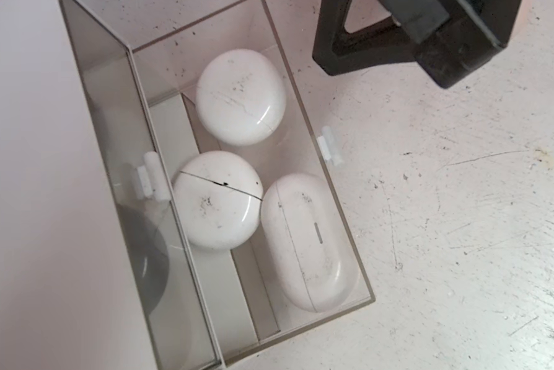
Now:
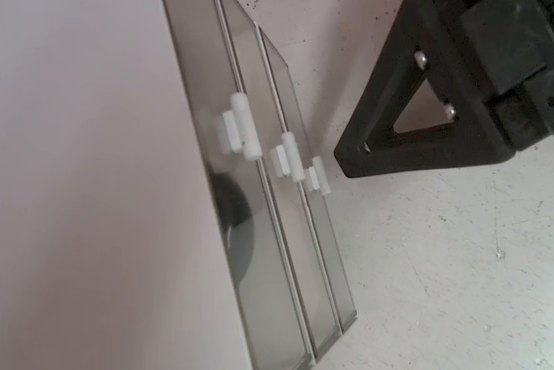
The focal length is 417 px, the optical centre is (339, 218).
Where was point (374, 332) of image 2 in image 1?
[297, 345]
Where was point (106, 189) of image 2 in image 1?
[35, 228]
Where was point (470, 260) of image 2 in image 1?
[374, 273]
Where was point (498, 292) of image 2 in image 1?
[399, 298]
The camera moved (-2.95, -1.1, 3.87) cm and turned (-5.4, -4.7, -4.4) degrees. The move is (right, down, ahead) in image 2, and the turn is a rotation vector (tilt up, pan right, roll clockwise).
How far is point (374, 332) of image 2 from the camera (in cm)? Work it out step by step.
Same point in image 1: (297, 345)
Lens distortion: small, but non-square pixels can throw off triangulation
Depth by eye ≈ 23.9 cm
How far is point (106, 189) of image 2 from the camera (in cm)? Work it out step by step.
Same point in image 1: (35, 228)
Lens distortion: small
Without the rotation = (35, 228) rotated by (5.4, 4.7, 4.4) degrees = (85, 168)
Parallax in x = 85 - 106 = -21 px
Pixels from centre = 85 - 339 = -254 px
Depth = (focal length * move right - pixels from centre * move ahead) / parallax = (417 * (-2.95) - (-254) * 3.87) / (-21) = (-1230.15 - (-982.98)) / (-21) = -247.17 / (-21) = 11.8 cm
